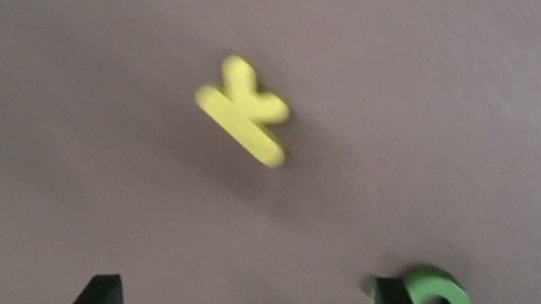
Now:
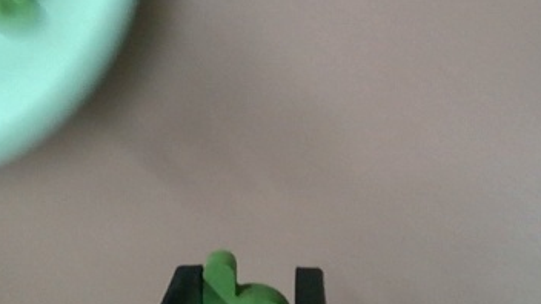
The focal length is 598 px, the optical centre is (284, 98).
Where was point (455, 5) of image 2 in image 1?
out of view
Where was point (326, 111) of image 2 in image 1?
out of view
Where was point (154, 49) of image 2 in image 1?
out of view
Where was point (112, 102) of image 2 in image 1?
out of view
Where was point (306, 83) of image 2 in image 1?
out of view
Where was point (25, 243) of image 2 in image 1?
out of view
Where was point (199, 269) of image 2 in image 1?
on the gripper
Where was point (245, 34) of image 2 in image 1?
out of view
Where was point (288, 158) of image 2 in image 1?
out of view
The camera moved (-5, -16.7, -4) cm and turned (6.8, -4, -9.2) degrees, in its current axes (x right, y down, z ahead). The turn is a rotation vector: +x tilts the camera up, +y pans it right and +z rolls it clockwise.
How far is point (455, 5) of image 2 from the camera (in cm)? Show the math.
Match in image 1: out of view, so can't triangulate
Depth ≈ 22.8 cm
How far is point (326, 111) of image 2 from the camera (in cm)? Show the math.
Match in image 1: out of view, so can't triangulate
Depth ≈ 23.6 cm
